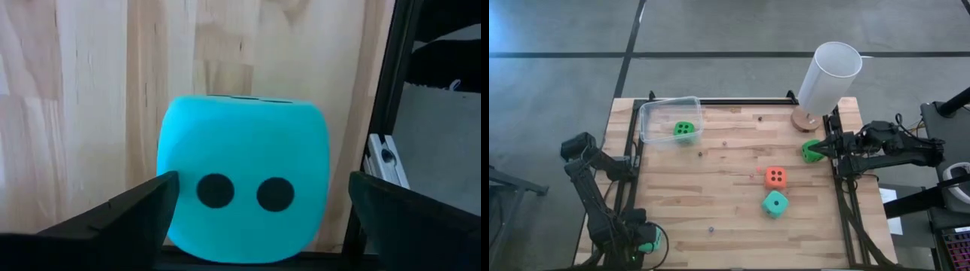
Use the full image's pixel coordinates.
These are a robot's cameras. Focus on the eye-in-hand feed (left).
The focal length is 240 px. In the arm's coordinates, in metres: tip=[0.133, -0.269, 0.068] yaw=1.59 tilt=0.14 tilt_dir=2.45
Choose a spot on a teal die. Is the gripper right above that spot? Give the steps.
Teal die: pixel (244, 143)
Spot straight below the gripper: (265, 179)
Offset right in the image ~ -0.009 m
Offset up in the image ~ 0.018 m
Image right, in the arm's axes = (cos(yaw), sin(yaw)) = (cos(1.59), sin(1.59)) = (-0.019, 1.000)
Image up, in the arm's axes = (-sin(yaw), cos(yaw)) = (-1.000, -0.019)
Move = offset right * image right + offset up * image up = -0.009 * (-0.019, 1.000) + 0.018 * (-1.000, -0.019) = (-0.018, -0.009) m
New position = tip + move = (0.133, -0.269) + (-0.018, -0.009) = (0.115, -0.278) m
Length of the move = sqrt((-0.018)**2 + (-0.009)**2) = 0.02012 m
Lined up (within 0.02 m)? 0.02012 >= 0.02, so no
